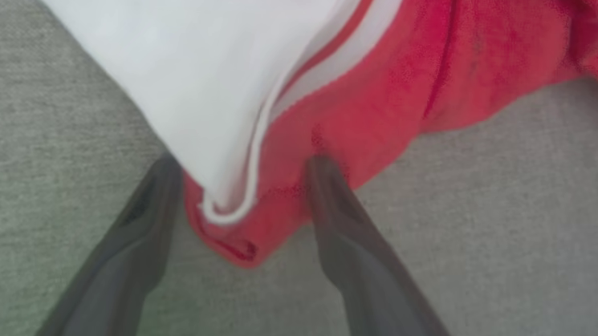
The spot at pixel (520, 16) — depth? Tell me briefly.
Roughly 11.1 cm from the viewpoint.

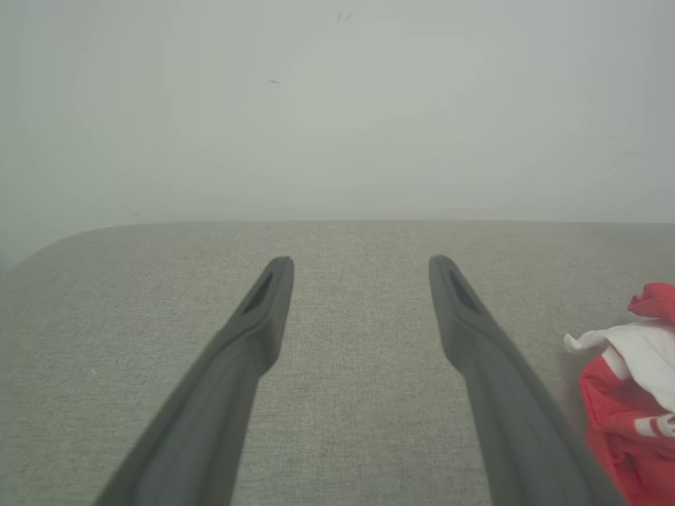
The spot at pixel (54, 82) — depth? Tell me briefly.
Roughly 54.5 cm from the viewpoint.

